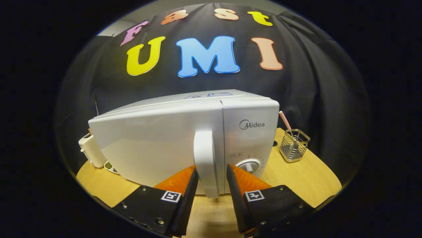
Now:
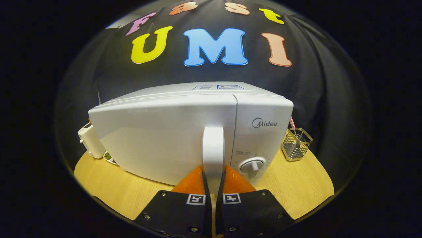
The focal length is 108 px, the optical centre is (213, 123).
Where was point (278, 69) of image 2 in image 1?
[270, 74]
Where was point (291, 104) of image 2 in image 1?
[277, 104]
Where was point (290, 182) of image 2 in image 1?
[292, 183]
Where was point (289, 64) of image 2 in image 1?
[280, 67]
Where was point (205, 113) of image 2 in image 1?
[195, 119]
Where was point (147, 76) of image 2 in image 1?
[143, 88]
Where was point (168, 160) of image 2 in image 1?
[166, 166]
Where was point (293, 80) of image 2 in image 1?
[286, 82]
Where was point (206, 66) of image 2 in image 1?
[199, 76]
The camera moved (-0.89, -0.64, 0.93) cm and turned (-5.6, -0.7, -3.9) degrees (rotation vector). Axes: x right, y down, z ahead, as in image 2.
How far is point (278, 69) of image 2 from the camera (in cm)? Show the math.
Same point in image 1: (270, 74)
Lens distortion: too large to triangulate
Depth ≈ 46.4 cm
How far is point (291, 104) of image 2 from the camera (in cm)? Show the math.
Same point in image 1: (277, 104)
Lens distortion: too large to triangulate
Depth ≈ 10.1 cm
